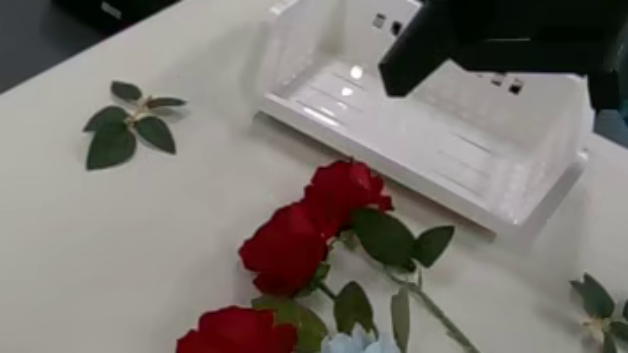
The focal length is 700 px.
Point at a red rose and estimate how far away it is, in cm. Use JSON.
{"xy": [290, 247], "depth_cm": 58.1}
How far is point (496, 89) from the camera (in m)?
0.908
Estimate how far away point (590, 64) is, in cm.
32.2
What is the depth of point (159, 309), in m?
0.564
